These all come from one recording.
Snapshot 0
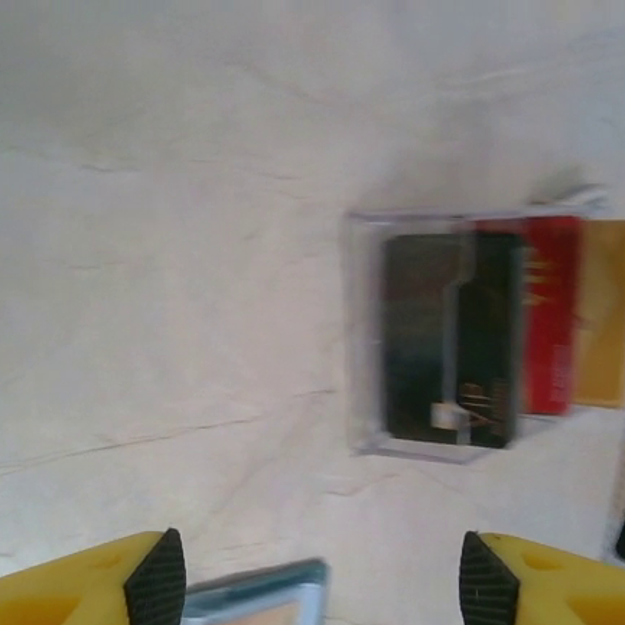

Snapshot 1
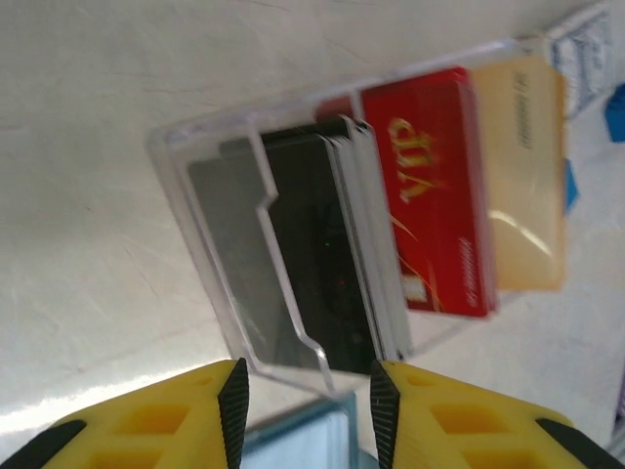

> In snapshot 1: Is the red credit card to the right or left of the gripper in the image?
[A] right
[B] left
[A]
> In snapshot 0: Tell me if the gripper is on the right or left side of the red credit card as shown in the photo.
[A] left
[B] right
[A]
